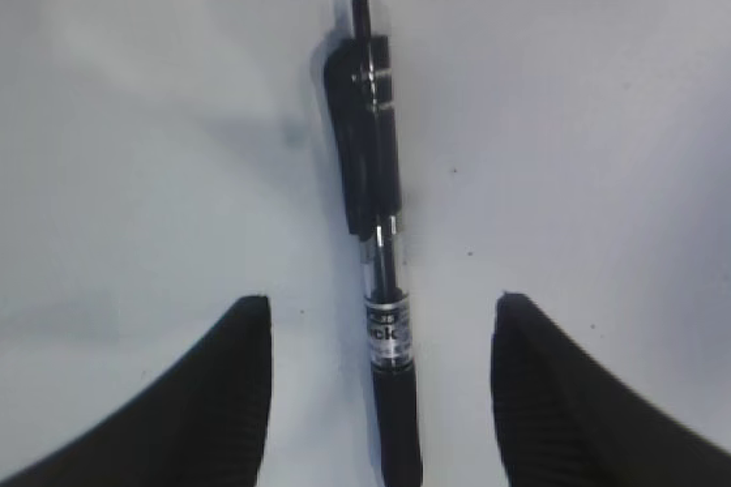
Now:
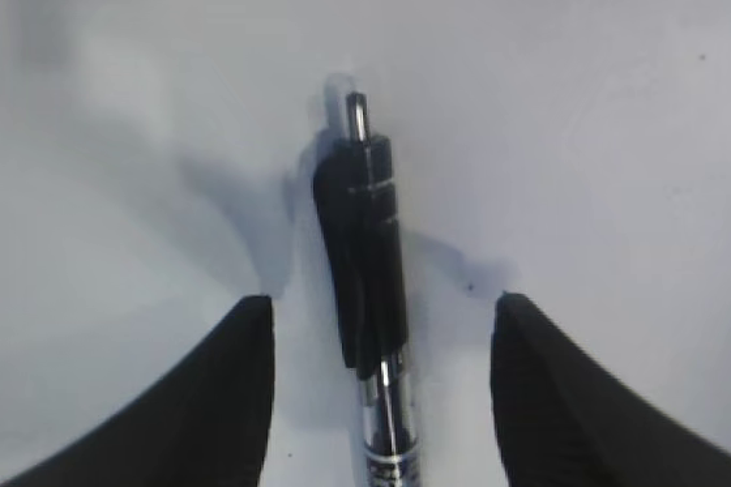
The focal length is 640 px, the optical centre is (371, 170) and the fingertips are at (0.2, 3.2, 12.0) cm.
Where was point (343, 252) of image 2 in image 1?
[348, 132]
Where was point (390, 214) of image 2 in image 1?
[388, 101]
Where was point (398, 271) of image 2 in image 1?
[393, 149]
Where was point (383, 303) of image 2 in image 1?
[380, 175]
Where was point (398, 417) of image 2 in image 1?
[392, 272]
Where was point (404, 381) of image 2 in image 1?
[396, 245]
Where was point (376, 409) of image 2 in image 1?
[373, 265]
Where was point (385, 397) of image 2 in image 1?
[380, 255]
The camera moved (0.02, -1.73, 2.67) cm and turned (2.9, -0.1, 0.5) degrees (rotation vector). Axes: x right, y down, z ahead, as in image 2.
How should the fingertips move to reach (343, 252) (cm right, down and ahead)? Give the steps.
In image 1: (348, 132)
Lens distortion: small
With the camera's turn undone = (348, 132) rotated by (-2.9, 0.1, -0.5) degrees = (349, 165)
Shift in y = 165 - 252 = -87 px
Pixels from centre = 165 - 170 = -5 px
Depth = (focal length × move down - pixels from centre × move ahead) / shift = (640 × (-1.73) - (-5) × 2.67) / (-87) = (-1107.2 - (-13.35)) / (-87) = -1093.85 / (-87) = 12.6 cm
Right of the camera = (x - centre x) × depth / focal length = (343 - 371) × 12.6 / 640 = -0.6 cm
Down from the camera = (y - centre y) × depth / focal length = (252 - 170) × 12.6 / 640 = 1.6 cm
From the fingertips = (right, down, depth) - fingertips = (-0.6, 1.6, 12.6) - (0.2, 3.2, 12.0) = (-0.8, -1.6, 0.6) cm
Would the fingertips close on that exact spot? maybe
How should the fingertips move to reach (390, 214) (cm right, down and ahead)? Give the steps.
In image 1: (388, 101)
Lens distortion: small
With the camera's turn undone = (388, 101) rotated by (-2.9, 0.1, -0.5) degrees = (389, 133)
Shift in y = 133 - 214 = -81 px
Pixels from centre = 133 - 170 = -37 px
Depth = (focal length × move down - pixels from centre × move ahead) / shift = (640 × (-1.73) - (-37) × 2.67) / (-81) = (-1107.2 - (-98.79)) / (-81) = -1008.41 / (-81) = 12.4 cm
Right of the camera = (x - centre x) × depth / focal length = (390 - 371) × 12.4 / 640 = 0.4 cm
Down from the camera = (y - centre y) × depth / focal length = (214 - 170) × 12.4 / 640 = 0.9 cm
From the fingertips = (right, down, depth) - fingertips = (0.4, 0.9, 12.4) - (0.2, 3.2, 12.0) = (0.2, -2.3, 0.4) cm
Would the fingertips close on that exact spot? no
